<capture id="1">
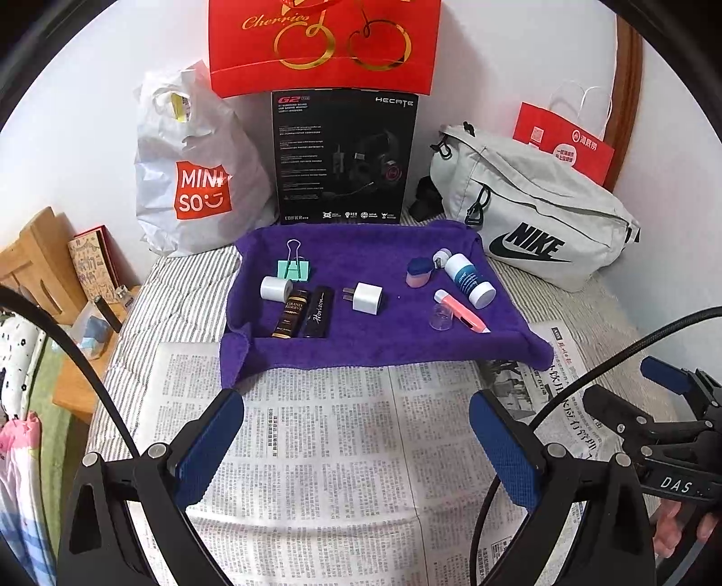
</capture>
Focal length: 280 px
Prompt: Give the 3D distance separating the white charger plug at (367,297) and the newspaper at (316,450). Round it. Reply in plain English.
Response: distance from the white charger plug at (367,297) to the newspaper at (316,450) is roughly 17 cm

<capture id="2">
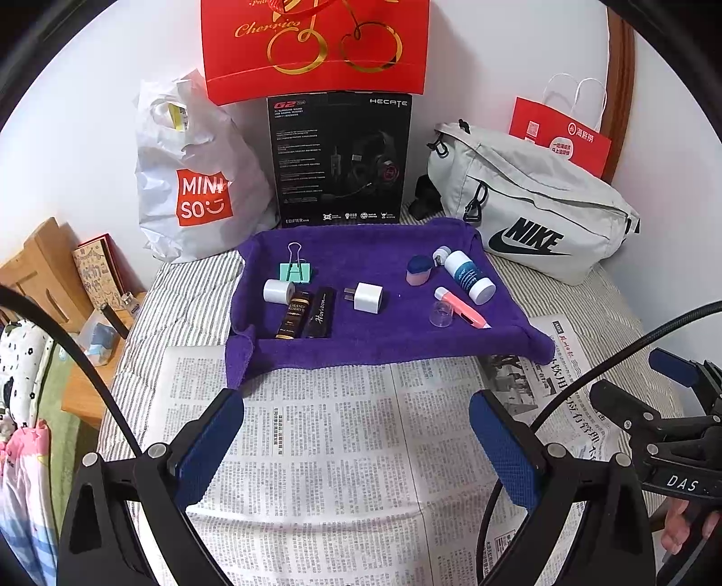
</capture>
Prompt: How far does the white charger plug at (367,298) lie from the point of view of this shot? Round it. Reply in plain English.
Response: In camera coordinates, the white charger plug at (367,298) has a depth of 31 cm.

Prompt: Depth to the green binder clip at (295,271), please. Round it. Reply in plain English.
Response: Measured from the camera, the green binder clip at (295,271) is 36 cm away.

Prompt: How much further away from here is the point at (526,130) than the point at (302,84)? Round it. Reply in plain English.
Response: The front-to-back separation from the point at (302,84) back to the point at (526,130) is 9 cm.

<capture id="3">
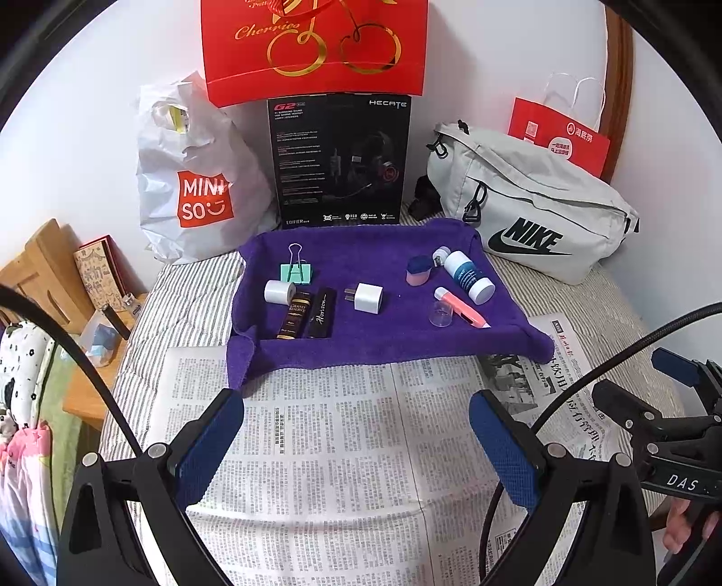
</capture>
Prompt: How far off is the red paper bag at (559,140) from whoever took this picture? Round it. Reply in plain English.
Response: The distance between the camera and the red paper bag at (559,140) comes out to 33 cm.

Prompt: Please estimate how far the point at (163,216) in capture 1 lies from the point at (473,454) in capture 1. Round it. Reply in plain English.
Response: Going straight from the point at (163,216) in capture 1 to the point at (473,454) in capture 1 covers 50 cm.

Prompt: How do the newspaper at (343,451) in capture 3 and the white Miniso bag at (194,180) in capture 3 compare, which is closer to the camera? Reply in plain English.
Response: From the camera's viewpoint, the closer of the newspaper at (343,451) in capture 3 and the white Miniso bag at (194,180) in capture 3 is the newspaper.

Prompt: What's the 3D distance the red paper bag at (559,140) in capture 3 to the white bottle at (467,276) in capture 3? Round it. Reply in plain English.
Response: distance from the red paper bag at (559,140) in capture 3 to the white bottle at (467,276) in capture 3 is roughly 36 cm

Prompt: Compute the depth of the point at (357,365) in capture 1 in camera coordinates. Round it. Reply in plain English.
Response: The point at (357,365) in capture 1 is at a depth of 28 cm.

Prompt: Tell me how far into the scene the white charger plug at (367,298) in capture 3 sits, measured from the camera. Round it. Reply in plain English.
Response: The distance between the lens and the white charger plug at (367,298) in capture 3 is 31 cm.

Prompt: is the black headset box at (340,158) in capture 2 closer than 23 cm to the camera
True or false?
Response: false

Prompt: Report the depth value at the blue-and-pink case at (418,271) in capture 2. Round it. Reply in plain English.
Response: In camera coordinates, the blue-and-pink case at (418,271) in capture 2 has a depth of 34 cm.

